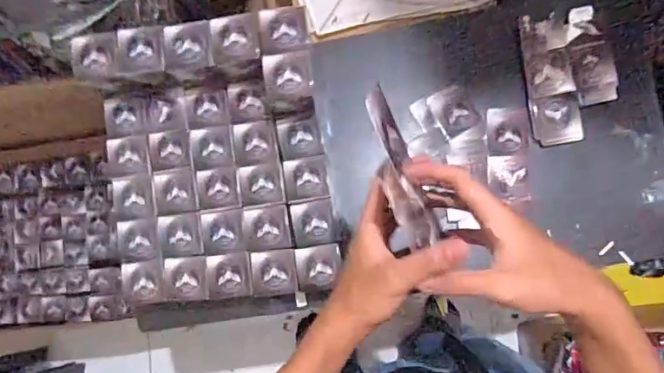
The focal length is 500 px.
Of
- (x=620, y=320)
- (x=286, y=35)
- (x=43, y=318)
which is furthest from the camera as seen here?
(x=43, y=318)

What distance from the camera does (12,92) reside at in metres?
1.07

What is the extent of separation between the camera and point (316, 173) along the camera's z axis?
685 millimetres

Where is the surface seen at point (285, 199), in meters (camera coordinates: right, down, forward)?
(-0.063, 0.018, 0.681)

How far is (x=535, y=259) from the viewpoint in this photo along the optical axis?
1.184ft

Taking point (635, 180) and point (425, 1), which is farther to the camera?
point (425, 1)

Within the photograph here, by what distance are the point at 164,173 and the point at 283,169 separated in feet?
0.56

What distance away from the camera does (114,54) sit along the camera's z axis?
2.169 feet

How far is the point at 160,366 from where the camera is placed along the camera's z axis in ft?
4.71

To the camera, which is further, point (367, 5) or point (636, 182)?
point (367, 5)

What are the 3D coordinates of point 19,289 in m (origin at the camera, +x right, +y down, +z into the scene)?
(-0.738, 0.244, 1.145)

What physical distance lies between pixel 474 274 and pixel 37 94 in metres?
1.08

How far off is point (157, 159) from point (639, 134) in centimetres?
67.5

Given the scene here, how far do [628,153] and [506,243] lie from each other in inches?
18.74

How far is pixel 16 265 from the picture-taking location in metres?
1.15

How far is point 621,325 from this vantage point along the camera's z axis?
0.35 m

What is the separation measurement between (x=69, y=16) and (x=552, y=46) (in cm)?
65.6

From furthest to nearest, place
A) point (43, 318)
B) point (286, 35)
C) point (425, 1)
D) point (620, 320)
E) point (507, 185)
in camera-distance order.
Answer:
point (43, 318) → point (425, 1) → point (507, 185) → point (286, 35) → point (620, 320)

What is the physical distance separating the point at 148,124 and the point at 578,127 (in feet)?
1.99

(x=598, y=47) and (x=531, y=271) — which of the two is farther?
(x=598, y=47)

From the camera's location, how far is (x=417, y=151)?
2.433ft

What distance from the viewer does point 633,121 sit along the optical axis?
724mm

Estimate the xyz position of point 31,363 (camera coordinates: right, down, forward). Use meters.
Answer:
(-0.830, 0.491, 1.325)
